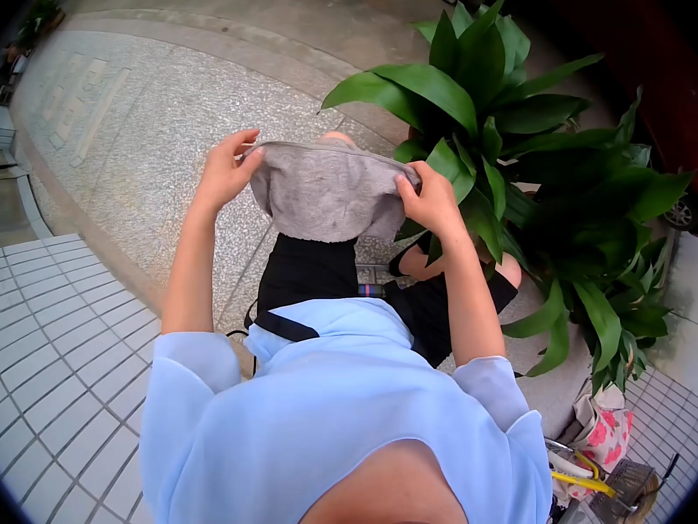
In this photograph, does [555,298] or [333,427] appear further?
[555,298]

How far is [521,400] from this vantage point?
240 mm

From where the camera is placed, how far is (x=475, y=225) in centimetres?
40.4

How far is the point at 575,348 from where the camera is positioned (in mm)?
988

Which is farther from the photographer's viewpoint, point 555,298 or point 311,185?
point 555,298

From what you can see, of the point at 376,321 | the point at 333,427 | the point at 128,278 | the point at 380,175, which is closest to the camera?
the point at 333,427

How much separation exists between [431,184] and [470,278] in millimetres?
133

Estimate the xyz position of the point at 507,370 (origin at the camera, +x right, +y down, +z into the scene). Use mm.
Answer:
(206, 141, 281)

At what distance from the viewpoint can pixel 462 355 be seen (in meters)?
0.343

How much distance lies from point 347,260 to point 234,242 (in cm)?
51.6

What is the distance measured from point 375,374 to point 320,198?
0.850ft

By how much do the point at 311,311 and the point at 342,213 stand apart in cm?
16.1

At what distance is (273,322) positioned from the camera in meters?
0.418

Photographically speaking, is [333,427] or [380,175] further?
[380,175]

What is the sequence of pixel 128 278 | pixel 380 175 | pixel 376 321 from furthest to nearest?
pixel 128 278 → pixel 376 321 → pixel 380 175

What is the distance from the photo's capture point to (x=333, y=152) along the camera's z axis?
37.5 cm

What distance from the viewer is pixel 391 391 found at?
202 mm

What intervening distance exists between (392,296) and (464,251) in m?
0.248

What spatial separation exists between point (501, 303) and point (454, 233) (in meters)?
0.243

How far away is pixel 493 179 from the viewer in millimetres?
390

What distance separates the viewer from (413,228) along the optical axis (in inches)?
18.06

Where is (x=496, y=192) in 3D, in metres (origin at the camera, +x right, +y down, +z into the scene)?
(0.242, -0.114, 0.379)

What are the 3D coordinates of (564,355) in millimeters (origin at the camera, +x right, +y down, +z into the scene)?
(530, 228, 465)
